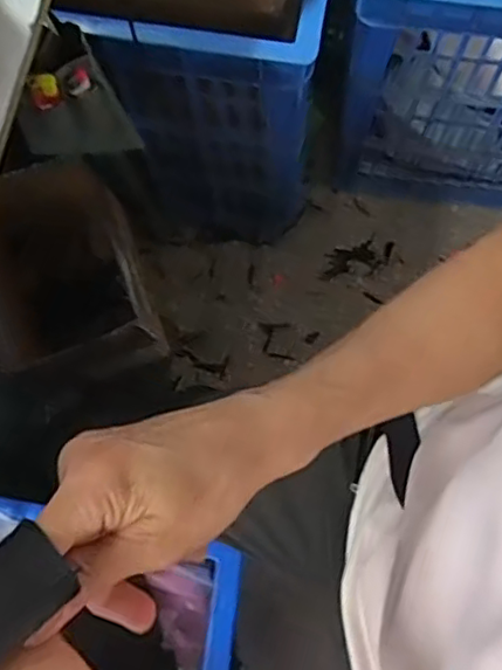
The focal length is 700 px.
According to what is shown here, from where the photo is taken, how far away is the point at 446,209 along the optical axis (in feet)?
3.782

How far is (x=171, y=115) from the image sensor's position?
0.870 m

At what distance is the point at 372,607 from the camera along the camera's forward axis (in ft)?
1.502

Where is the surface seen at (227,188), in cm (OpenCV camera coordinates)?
(-3.4, -22.0, 102.8)

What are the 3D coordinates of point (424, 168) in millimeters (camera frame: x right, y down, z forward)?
(278, -269, 1103)

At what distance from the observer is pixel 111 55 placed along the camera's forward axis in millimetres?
752

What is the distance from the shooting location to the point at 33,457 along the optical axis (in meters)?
0.693

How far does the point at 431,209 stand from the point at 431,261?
3.49 inches

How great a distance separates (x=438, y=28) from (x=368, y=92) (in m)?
0.174

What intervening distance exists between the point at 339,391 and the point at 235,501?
7.0 centimetres

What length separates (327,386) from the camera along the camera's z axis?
0.321 metres

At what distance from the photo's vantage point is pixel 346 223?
3.808 ft

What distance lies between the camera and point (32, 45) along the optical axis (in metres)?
0.479

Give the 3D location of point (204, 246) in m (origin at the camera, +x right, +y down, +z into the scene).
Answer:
(-0.077, -0.152, 1.160)

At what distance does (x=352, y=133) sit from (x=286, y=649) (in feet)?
2.473

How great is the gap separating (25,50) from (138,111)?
1.351 ft

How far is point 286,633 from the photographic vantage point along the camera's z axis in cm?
103.3

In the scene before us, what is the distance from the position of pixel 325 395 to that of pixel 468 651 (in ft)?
0.385
